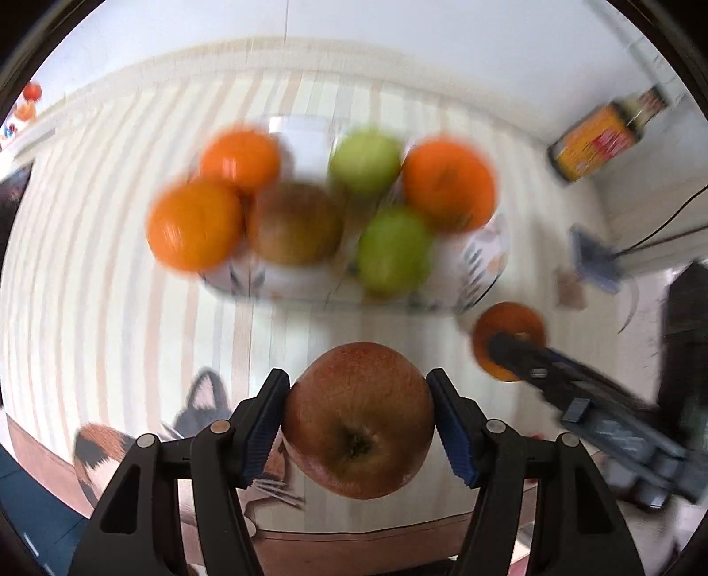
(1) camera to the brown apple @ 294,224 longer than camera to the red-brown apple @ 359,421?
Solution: yes
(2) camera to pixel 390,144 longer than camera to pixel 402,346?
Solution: no
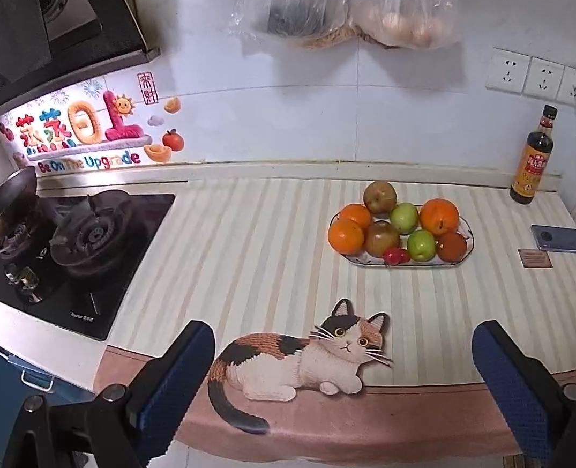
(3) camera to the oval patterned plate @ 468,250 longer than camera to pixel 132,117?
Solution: no
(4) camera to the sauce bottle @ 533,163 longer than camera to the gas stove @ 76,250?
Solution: no
